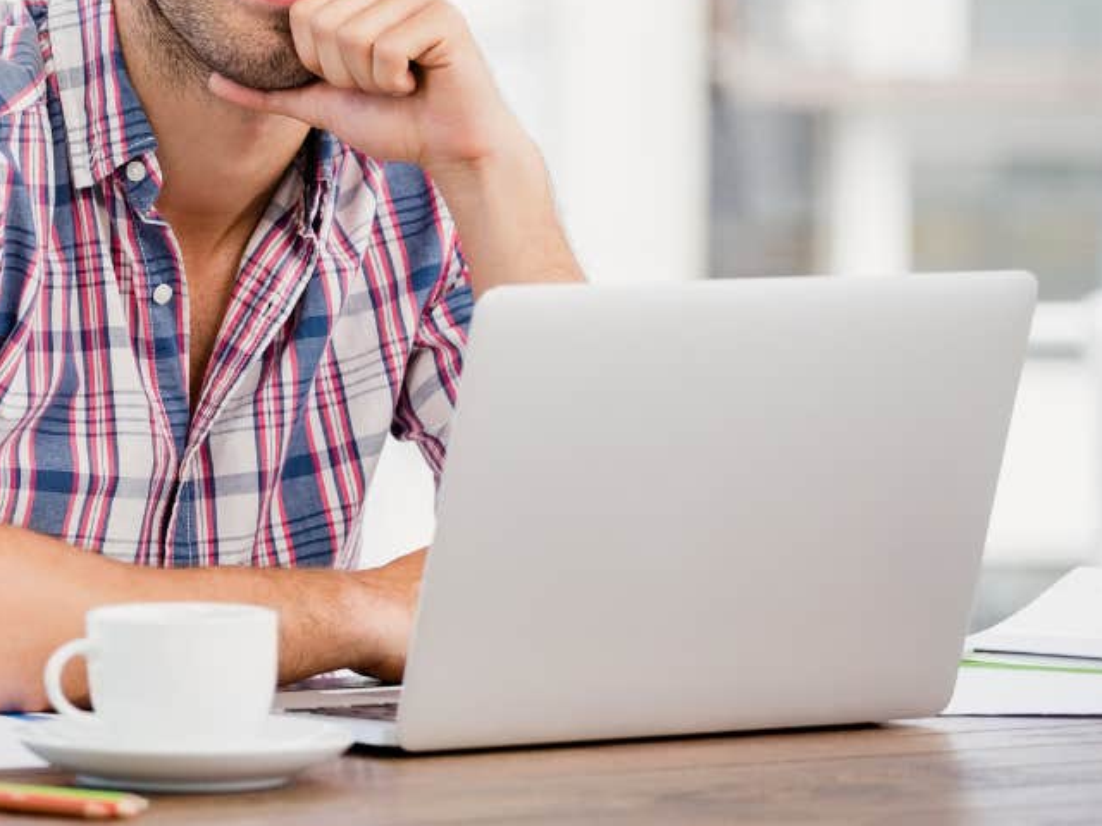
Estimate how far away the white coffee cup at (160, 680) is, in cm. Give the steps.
Edges: (43, 675), (278, 674)
Physical span ≈ 10.6 cm
Span in the image = sqrt((278 - 43)^2 + (675 - 674)^2) = 235 px
Focal length ≈ 5500 px
Depth = focal length * physical span / span in the image = 5500 * 10.6 / 235 = 248.1 cm
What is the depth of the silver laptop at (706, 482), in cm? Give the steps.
Edges: (284, 694), (958, 665)
Physical span ≈ 31.5 cm
Span in the image = sqrt((958 - 284)^2 + (694 - 665)^2) = 675 px
Depth = focal length * physical span / span in the image = 5500 * 31.5 / 675 = 256.7 cm
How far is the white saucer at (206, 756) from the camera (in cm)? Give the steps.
Edges: (29, 750), (350, 747)
Physical span ≈ 14.4 cm
Span in the image = sqrt((350 - 29)^2 + (750 - 747)^2) = 321 px
Depth = focal length * physical span / span in the image = 5500 * 14.4 / 321 = 246.7 cm
